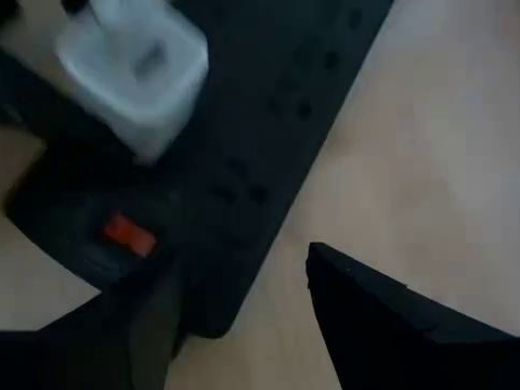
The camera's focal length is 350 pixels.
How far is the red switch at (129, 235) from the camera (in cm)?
13.5
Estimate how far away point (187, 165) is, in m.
0.143
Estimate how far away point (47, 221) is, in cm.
13.4
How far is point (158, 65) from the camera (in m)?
0.110
